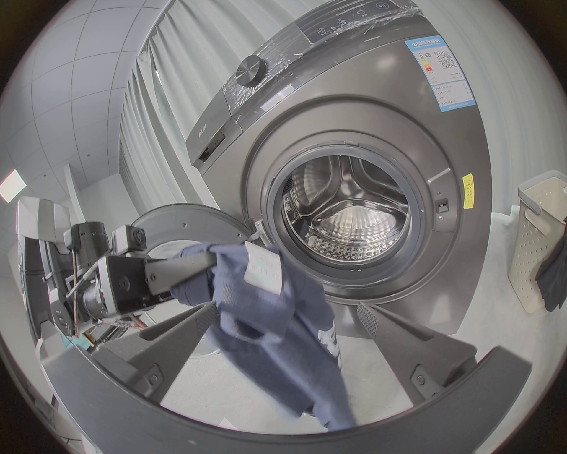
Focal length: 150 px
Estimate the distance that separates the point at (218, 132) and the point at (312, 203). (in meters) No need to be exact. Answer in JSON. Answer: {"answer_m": 0.44}
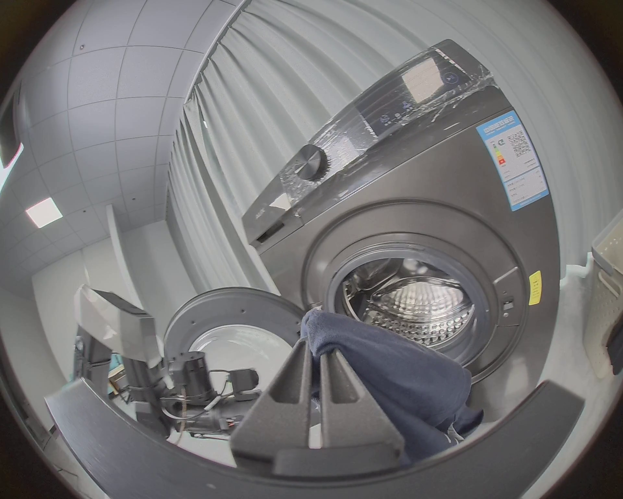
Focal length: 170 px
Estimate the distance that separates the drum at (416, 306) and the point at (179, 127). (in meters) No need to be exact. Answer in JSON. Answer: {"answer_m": 2.80}
